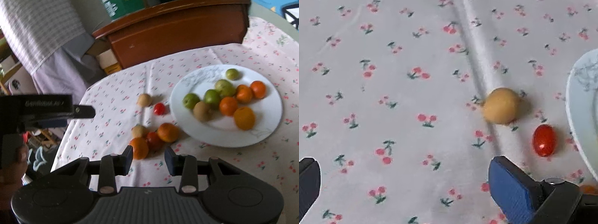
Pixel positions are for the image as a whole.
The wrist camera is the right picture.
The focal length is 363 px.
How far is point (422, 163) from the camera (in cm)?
24.3
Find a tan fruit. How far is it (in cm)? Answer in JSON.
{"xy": [501, 105], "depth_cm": 25.8}
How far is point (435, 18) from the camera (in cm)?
33.9
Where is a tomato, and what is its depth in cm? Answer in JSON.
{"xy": [543, 141], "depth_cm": 24.9}
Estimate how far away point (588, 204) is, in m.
0.085
